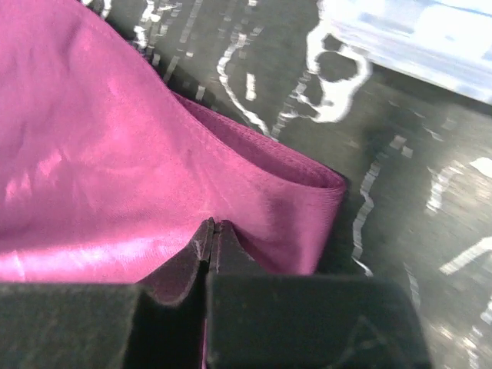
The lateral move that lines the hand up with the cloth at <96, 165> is 7cm left.
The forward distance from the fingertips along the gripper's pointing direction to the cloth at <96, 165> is 4cm.
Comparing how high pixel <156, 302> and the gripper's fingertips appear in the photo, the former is lower.
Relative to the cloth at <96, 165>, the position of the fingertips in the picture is lower.
